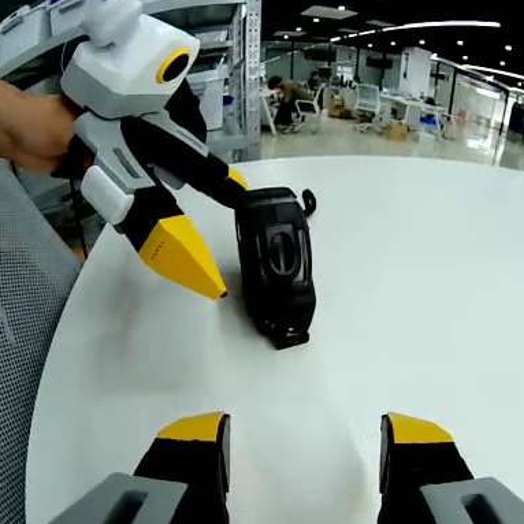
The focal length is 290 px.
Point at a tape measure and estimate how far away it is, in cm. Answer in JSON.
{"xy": [277, 260], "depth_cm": 17.7}
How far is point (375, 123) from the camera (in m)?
3.827
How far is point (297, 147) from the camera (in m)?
3.082
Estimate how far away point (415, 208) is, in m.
0.379
